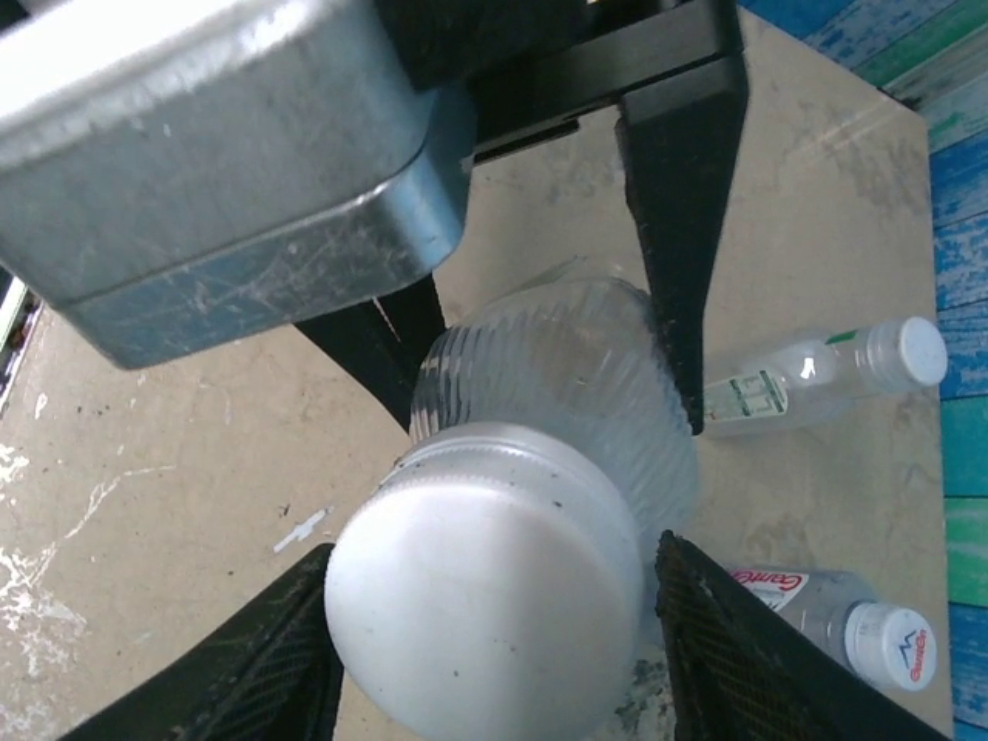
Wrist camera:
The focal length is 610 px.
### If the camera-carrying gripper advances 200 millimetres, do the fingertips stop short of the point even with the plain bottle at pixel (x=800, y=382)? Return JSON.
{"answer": true}

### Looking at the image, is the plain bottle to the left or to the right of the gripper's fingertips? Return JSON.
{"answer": "right"}

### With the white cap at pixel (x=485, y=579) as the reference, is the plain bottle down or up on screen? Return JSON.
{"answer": "up"}

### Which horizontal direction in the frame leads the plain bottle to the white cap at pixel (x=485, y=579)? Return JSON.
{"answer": "left"}

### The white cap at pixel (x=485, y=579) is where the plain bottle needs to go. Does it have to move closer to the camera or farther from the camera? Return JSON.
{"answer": "closer"}

